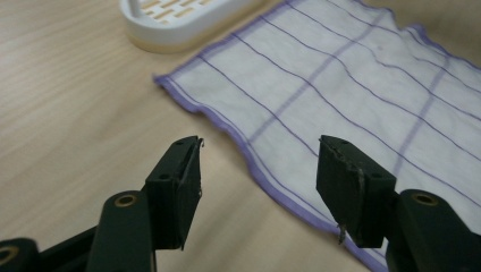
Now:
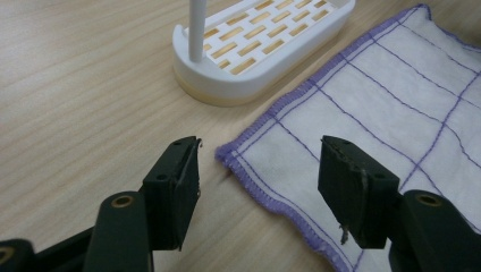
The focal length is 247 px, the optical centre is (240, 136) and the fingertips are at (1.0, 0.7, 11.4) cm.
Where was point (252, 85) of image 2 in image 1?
[181, 33]
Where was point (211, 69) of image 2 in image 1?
[148, 21]
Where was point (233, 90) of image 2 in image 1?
[166, 36]
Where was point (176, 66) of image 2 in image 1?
[126, 27]
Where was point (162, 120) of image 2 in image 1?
[116, 63]
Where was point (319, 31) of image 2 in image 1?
out of view
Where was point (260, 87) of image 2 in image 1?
[189, 37]
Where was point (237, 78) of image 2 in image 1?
[168, 26]
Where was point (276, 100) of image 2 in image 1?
[204, 47]
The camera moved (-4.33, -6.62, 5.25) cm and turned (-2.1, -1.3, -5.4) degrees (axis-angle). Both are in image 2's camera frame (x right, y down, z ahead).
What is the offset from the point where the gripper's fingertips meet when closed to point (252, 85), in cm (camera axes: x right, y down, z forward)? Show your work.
Match in image 1: (181, 33)
Lens distortion: small
With the camera's turn undone = (181, 33) rotated by (2.1, 1.3, 5.4) degrees = (196, 18)
Parallax in y = 18 - 85 = -67 px
Pixels from centre = 18 - 136 = -118 px
Depth = (focal length * move down - pixels from centre * move ahead) / parallax = (247 * (-6.62) - (-118) * 5.25) / (-67) = (-1635.14 - (-619.5)) / (-67) = -1015.64 / (-67) = 15.2 cm
Right of the camera = (x - centre x) * depth / focal length = (252 - 240) * 15.2 / 247 = 0.7 cm
Down from the camera = (y - centre y) * depth / focal length = (85 - 136) * 15.2 / 247 = -3.1 cm
Offset = (right, down, depth) - fingertips = (0.7, -3.1, 15.2) - (1.0, 0.7, 11.4) = (-0.3, -3.8, 3.8) cm
Is that point where the fingertips would close? no
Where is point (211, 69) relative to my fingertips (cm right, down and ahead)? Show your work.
Match in image 1: (148, 21)
Lens distortion: small
With the camera's turn undone = (148, 21) rotated by (2.1, 1.3, 5.4) degrees = (164, 3)
Parallax in y = 3 - 69 = -66 px
Pixels from centre = 3 - 136 = -133 px
Depth = (focal length * move down - pixels from centre * move ahead) / parallax = (247 * (-6.62) - (-133) * 5.25) / (-66) = (-1635.14 - (-698.25)) / (-66) = -936.89 / (-66) = 14.2 cm
Right of the camera = (x - centre x) * depth / focal length = (211 - 240) * 14.2 / 247 = -1.7 cm
Down from the camera = (y - centre y) * depth / focal length = (69 - 136) * 14.2 / 247 = -3.9 cm
Offset = (right, down, depth) - fingertips = (-1.7, -3.9, 14.2) - (1.0, 0.7, 11.4) = (-2.7, -4.6, 2.8) cm
Is that point where the fingertips would close? no
